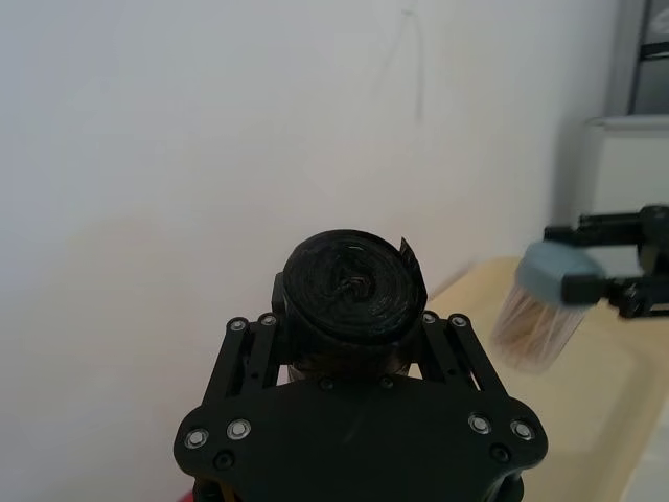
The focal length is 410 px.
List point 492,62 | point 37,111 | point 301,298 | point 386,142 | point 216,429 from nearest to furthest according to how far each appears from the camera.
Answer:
point 216,429, point 301,298, point 37,111, point 386,142, point 492,62

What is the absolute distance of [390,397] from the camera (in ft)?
0.394

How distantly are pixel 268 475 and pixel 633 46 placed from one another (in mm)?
1713

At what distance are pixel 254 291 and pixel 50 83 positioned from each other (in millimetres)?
199

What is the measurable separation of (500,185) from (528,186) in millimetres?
144

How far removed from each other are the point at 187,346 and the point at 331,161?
21.4 centimetres

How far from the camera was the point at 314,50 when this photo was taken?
0.362m

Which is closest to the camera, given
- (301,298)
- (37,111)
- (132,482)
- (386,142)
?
(301,298)

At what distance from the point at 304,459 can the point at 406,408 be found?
3.2 centimetres

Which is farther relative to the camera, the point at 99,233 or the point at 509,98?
the point at 509,98

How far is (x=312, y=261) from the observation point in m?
0.150

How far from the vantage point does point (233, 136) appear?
31.3cm

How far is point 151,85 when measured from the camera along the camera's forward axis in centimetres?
25.9

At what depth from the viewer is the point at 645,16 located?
1290mm

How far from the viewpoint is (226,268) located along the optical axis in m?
0.324

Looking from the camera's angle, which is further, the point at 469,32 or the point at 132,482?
the point at 469,32

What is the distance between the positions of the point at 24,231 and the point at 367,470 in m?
0.222

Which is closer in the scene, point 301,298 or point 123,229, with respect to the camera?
point 301,298

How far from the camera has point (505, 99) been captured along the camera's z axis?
68.7 cm

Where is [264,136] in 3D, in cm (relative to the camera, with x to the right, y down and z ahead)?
(-5.6, -9.5, 33.6)

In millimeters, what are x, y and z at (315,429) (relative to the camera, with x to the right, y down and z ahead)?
(-5, 48, 111)

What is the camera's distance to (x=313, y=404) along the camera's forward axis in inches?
4.64

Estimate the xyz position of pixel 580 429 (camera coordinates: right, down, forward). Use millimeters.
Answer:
(263, 188, 433)
